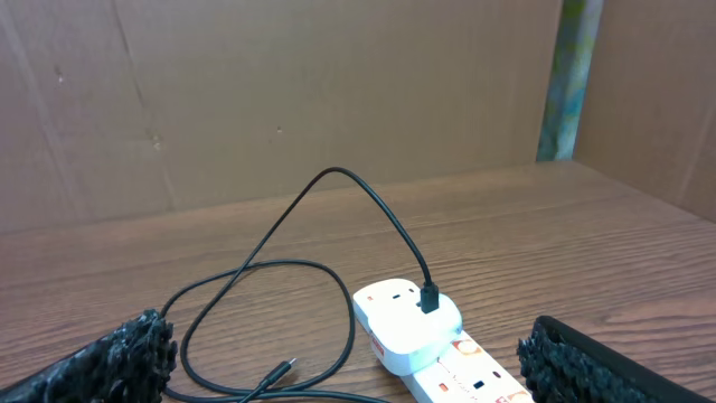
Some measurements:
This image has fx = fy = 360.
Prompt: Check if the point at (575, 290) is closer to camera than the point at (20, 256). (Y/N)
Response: Y.

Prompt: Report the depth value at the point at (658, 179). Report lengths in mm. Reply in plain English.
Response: The estimated depth of the point at (658, 179) from the camera is 552 mm.

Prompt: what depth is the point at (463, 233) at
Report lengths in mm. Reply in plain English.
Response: The depth at the point at (463, 233) is 492 mm.

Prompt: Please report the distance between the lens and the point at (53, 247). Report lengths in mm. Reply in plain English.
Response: Looking through the camera, the point at (53, 247) is about 520 mm away.

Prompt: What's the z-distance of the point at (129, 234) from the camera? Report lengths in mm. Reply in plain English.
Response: From the viewpoint of this photo, the point at (129, 234) is 544 mm away.

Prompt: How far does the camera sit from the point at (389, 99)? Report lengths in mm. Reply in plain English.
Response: Measured from the camera, the point at (389, 99) is 610 mm away.

